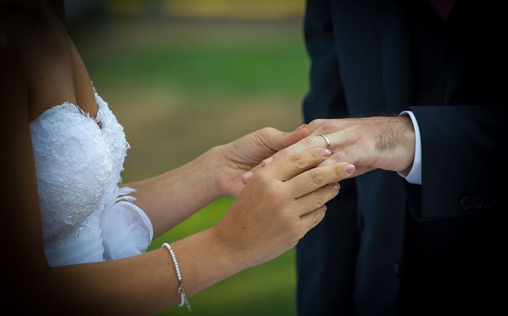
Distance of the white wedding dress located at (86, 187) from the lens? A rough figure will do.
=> 94 cm.
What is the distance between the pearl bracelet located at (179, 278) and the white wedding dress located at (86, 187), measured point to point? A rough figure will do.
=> 15 cm.
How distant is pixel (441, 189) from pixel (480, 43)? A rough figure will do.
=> 18 cm.
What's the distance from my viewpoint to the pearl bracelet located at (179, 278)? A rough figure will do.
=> 91 cm.
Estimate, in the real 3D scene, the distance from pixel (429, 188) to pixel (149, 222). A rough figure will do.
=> 35 cm.
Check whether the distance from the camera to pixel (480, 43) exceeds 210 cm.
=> No.
